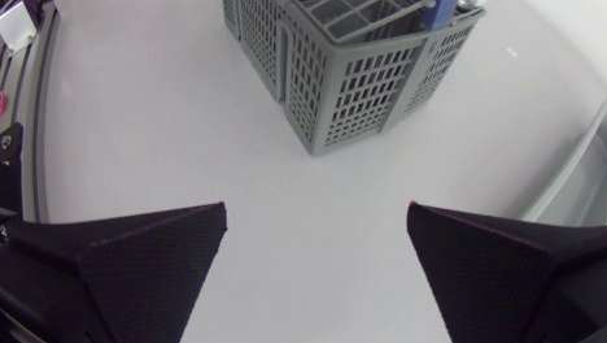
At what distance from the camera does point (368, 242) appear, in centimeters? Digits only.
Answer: 21.4
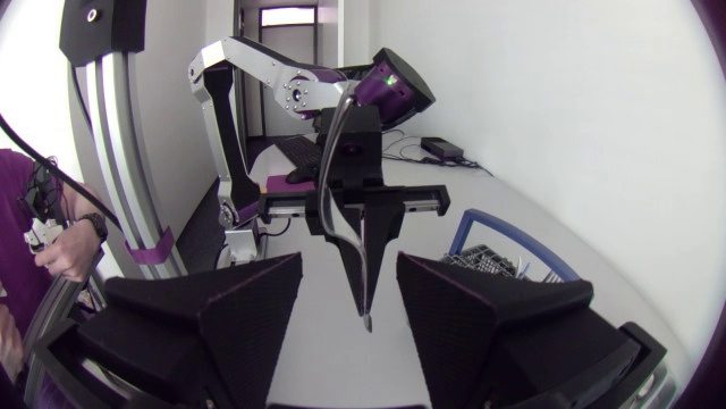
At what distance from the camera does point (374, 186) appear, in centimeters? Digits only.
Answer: 20.8
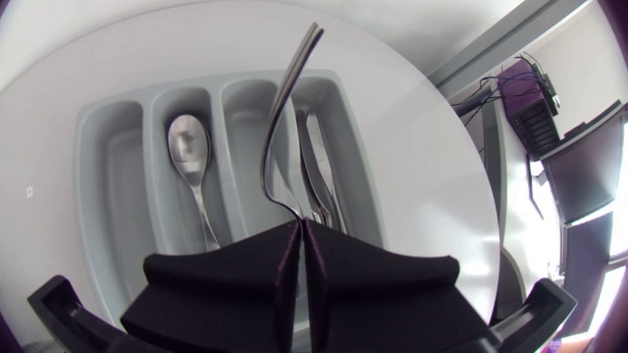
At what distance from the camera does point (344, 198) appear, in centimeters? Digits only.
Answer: 24.6
